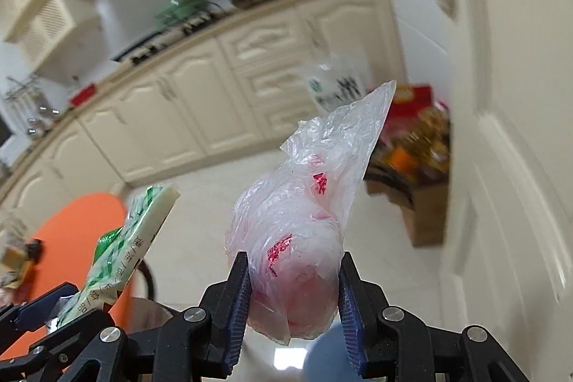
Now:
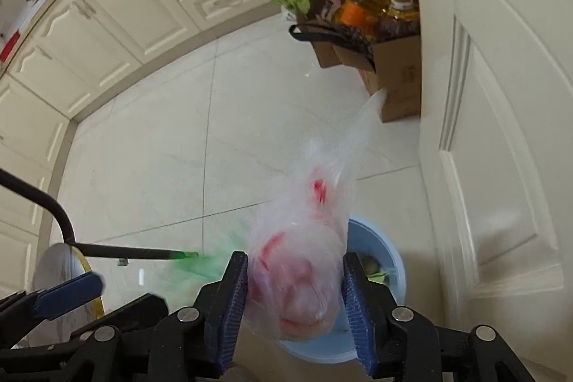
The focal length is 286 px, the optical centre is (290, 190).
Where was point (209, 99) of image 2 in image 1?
hidden
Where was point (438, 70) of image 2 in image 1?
[457, 220]
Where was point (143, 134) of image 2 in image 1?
[199, 220]
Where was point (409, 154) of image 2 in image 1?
[431, 274]
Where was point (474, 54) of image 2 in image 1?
[478, 218]
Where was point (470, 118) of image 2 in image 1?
[473, 256]
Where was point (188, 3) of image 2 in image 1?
[259, 112]
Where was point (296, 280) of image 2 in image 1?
moved
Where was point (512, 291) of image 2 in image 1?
hidden
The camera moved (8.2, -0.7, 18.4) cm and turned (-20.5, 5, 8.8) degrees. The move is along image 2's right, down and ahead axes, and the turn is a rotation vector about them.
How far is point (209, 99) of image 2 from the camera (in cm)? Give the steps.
Same point in image 1: hidden, so can't triangulate
Depth by eye ≈ 114.0 cm
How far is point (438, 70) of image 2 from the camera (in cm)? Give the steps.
Same point in image 1: (457, 220)
Lens distortion: too large to triangulate
Depth by eye ≈ 34.1 cm
